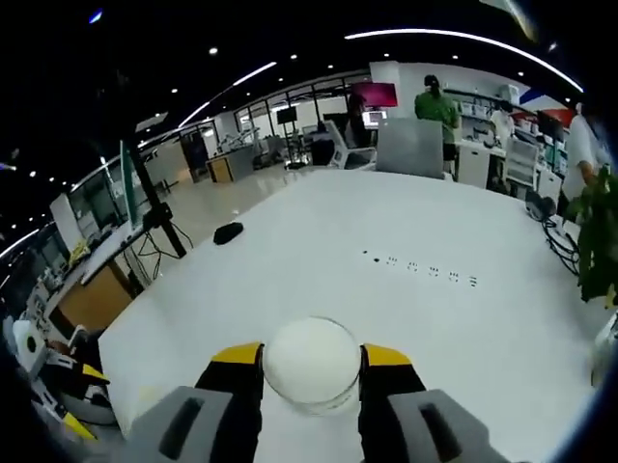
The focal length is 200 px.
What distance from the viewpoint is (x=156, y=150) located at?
424.3 cm

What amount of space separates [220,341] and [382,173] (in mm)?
880

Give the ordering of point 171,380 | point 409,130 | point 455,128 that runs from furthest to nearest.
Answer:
point 455,128, point 409,130, point 171,380

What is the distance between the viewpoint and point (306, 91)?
13.256 ft

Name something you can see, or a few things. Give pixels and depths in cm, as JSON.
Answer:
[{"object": "tripod", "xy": [157, 215], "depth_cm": 53.3}]

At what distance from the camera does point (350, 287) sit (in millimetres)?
341

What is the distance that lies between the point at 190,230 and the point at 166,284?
2.528 meters

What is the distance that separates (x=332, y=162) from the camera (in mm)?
2097

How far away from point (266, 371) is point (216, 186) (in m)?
5.047

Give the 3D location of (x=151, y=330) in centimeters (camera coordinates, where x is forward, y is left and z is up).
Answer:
(30.7, 34.3, -18.2)

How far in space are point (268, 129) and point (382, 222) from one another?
18.850ft

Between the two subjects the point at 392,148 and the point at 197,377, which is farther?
the point at 392,148

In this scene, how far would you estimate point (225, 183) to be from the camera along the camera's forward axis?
434.2cm

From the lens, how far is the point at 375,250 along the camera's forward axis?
0.411 metres

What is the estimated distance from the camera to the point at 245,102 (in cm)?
476.3

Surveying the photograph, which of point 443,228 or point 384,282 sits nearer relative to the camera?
point 384,282

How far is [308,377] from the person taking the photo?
0.271 feet

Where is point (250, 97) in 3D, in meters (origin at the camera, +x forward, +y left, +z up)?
(4.535, 1.749, 4.308)
